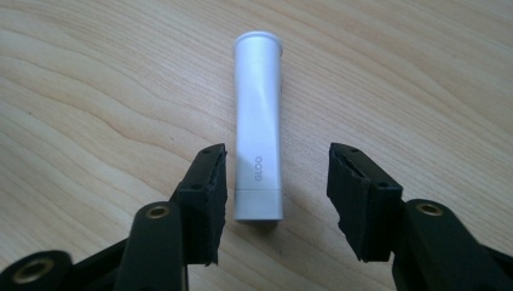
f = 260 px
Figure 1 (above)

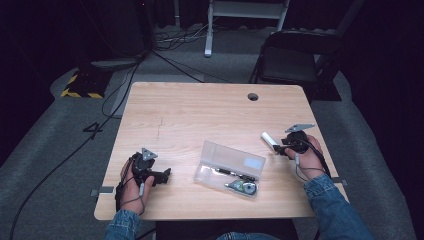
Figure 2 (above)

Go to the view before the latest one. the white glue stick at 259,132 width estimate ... 2 cm
